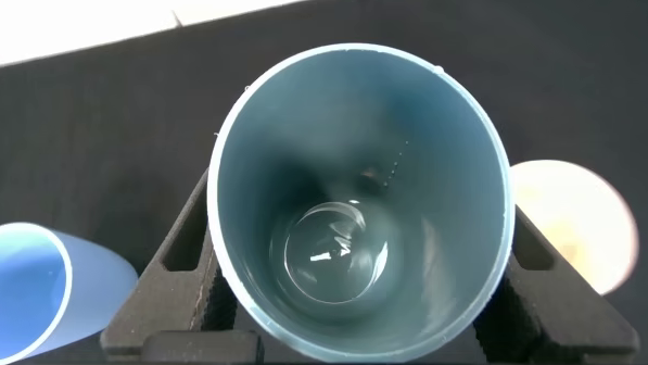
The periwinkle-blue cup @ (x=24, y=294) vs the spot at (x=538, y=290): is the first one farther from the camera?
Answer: Yep
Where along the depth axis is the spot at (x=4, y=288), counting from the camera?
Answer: That's 229 millimeters.
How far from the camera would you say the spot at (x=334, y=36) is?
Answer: 359 millimeters, roughly.
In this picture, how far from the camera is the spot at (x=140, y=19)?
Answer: Close to 350 millimeters.
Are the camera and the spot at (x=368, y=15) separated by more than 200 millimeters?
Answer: Yep
